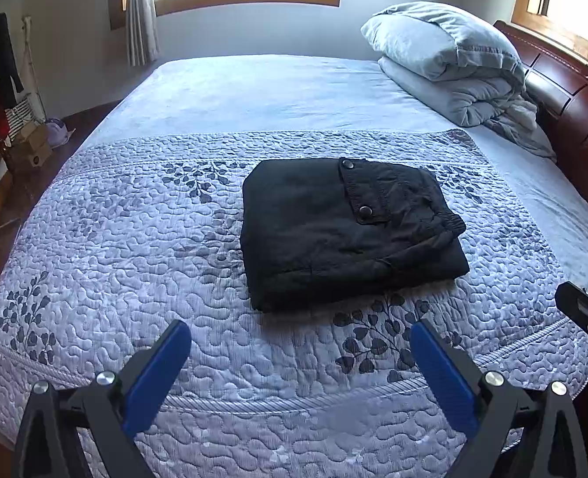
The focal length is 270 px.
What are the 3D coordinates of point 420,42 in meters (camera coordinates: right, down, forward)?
(0.508, -0.813, 0.792)

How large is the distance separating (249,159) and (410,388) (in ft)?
1.792

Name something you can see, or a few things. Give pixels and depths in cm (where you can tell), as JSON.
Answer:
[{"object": "folded grey duvet", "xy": [459, 98], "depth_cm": 79.0}, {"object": "black pants", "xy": [351, 233], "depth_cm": 34.2}, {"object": "dark wooden headboard", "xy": [584, 110]}, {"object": "quilted floral bedspread", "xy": [123, 268], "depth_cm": 36.6}]

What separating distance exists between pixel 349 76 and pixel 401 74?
0.815 feet

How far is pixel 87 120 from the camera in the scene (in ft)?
5.845

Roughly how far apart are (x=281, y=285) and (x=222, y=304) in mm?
103

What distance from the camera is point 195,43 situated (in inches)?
59.67

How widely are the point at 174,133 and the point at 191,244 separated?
451mm

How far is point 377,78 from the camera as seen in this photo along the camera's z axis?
108.9 centimetres

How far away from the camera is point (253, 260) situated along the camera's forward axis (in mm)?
319

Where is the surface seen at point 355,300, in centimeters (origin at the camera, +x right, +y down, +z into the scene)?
(8.6, 8.6, 36.2)

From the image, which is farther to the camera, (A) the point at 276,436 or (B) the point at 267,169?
(B) the point at 267,169

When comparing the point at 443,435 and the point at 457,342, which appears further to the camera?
the point at 457,342

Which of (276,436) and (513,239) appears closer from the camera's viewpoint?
(276,436)

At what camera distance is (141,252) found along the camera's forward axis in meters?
0.389

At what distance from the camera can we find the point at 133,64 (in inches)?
55.62

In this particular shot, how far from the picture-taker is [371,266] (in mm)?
312

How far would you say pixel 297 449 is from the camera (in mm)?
235
